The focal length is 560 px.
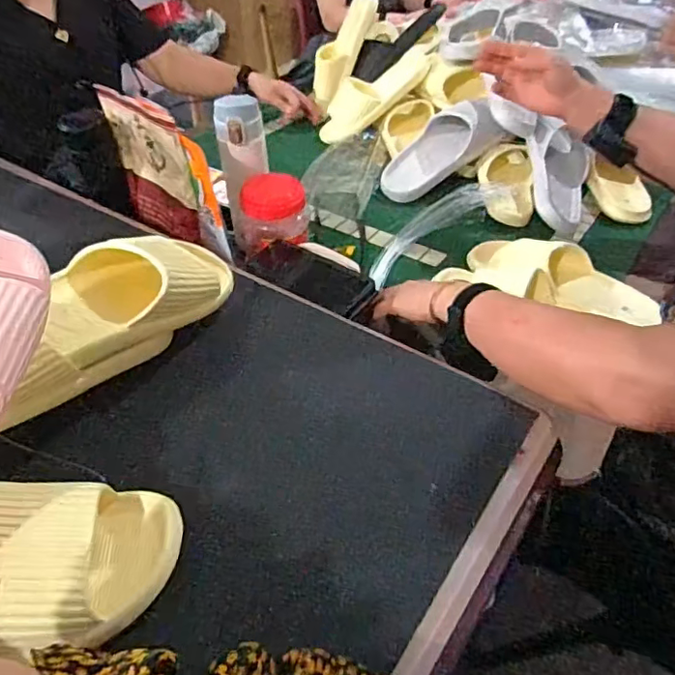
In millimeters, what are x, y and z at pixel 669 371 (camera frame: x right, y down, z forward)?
(246, 25, 415)

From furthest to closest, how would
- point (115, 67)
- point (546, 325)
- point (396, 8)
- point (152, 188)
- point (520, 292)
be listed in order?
point (396, 8), point (115, 67), point (152, 188), point (520, 292), point (546, 325)

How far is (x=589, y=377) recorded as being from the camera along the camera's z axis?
0.46 meters

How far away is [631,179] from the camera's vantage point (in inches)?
38.89

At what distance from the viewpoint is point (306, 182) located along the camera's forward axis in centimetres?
100.2

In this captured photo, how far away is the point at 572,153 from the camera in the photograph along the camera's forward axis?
3.371 ft

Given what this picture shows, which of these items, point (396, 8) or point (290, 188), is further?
point (396, 8)

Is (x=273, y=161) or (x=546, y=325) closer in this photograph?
(x=546, y=325)

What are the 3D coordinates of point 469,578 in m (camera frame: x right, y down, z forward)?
(0.091, 0.167, 0.388)

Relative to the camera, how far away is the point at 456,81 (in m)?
1.06

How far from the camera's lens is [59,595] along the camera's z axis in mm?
337

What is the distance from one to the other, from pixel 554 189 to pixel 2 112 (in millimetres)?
1079

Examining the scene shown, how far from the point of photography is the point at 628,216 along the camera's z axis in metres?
0.94

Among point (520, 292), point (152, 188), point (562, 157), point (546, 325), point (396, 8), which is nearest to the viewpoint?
point (546, 325)

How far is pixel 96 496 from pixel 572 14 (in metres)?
1.61

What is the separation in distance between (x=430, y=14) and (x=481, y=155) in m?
0.43

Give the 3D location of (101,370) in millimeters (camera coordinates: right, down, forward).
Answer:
(-204, 29, 484)

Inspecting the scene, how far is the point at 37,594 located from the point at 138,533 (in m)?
0.07

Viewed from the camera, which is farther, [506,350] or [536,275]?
[536,275]

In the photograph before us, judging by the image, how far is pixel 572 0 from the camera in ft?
5.06

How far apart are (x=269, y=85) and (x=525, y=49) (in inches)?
23.55

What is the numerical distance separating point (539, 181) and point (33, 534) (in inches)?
33.58

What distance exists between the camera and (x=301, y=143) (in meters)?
1.25
